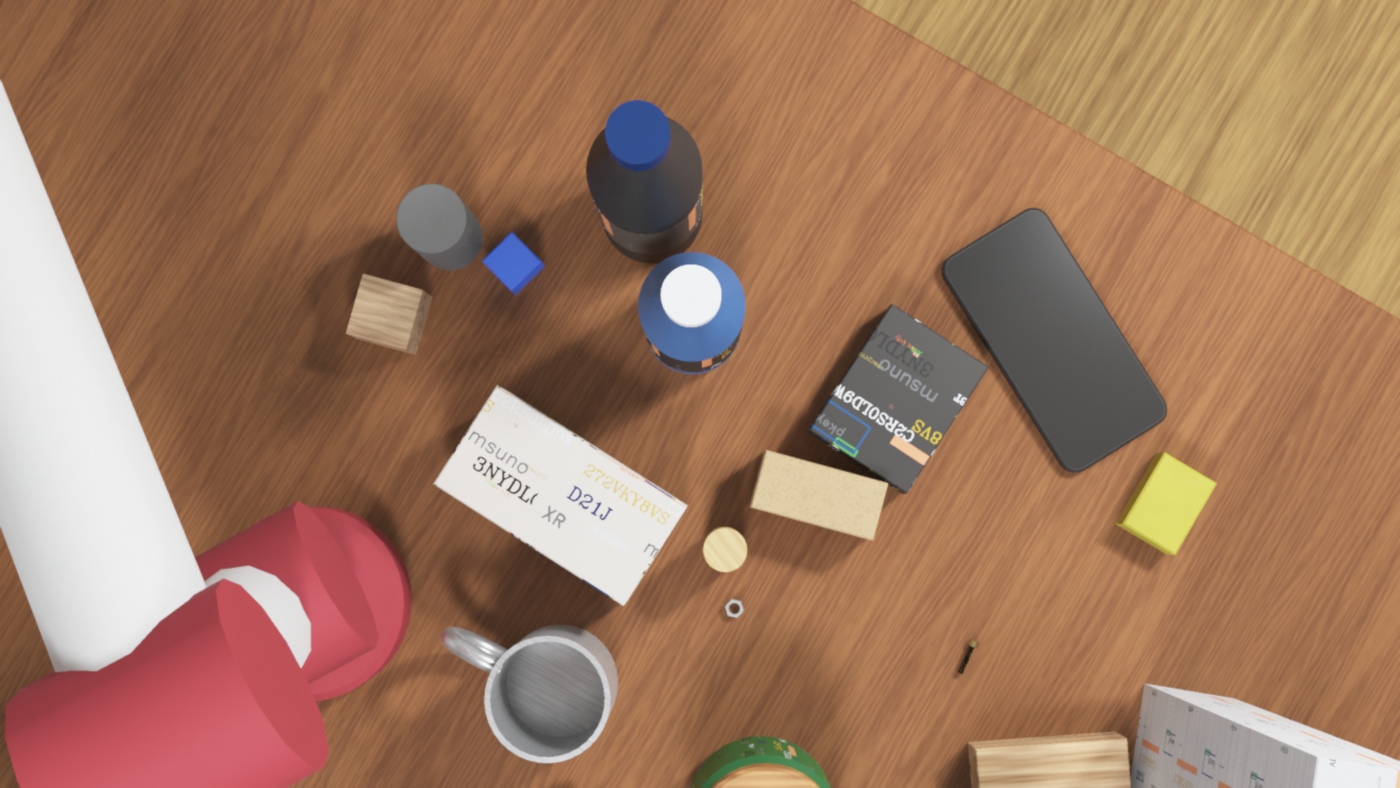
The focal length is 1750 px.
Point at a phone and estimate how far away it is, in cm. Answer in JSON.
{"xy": [1054, 340], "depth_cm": 102.3}
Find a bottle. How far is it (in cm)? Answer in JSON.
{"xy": [646, 183], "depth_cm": 85.1}
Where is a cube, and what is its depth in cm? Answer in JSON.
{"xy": [389, 314], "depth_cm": 99.7}
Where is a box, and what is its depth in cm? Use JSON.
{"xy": [560, 495], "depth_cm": 95.0}
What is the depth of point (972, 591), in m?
1.022
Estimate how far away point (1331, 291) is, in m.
1.032
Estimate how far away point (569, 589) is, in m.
1.023
